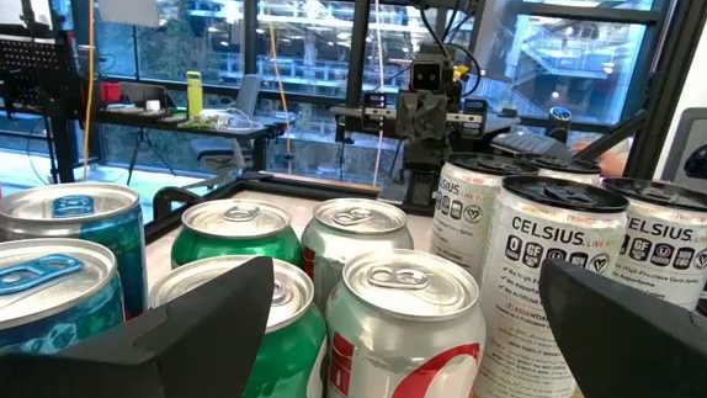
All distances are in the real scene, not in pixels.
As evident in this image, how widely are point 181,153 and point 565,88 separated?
3299 millimetres

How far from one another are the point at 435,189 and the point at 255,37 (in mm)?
3101

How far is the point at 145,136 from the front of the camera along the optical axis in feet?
11.447

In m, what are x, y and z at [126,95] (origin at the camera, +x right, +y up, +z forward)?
(-1.391, 0.632, 2.452)

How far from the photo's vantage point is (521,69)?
3238 mm

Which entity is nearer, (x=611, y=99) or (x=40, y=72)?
(x=40, y=72)

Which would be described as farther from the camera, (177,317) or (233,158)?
(233,158)

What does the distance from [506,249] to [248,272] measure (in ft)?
0.435

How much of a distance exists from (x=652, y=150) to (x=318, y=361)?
29.44 inches

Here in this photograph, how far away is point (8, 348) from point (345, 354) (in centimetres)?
10.0

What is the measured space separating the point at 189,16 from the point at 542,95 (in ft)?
9.884

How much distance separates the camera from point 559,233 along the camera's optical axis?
0.167 metres

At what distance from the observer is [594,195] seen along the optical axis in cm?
18.7

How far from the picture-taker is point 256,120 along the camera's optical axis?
94.22 inches

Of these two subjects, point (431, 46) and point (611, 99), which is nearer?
point (431, 46)

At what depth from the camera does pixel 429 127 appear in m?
0.565

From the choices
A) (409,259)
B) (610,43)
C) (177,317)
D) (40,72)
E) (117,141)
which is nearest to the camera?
(177,317)

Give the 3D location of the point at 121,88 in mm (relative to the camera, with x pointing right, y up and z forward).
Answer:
(-1407, 671, 2428)

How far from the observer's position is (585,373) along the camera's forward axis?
8.5cm

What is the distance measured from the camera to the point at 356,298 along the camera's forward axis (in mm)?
151

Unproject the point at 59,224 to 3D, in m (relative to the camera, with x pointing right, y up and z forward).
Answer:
(-0.117, -0.010, 0.159)

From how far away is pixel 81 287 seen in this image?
12.1 centimetres

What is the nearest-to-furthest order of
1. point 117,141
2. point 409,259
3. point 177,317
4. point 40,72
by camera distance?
point 177,317 → point 409,259 → point 40,72 → point 117,141
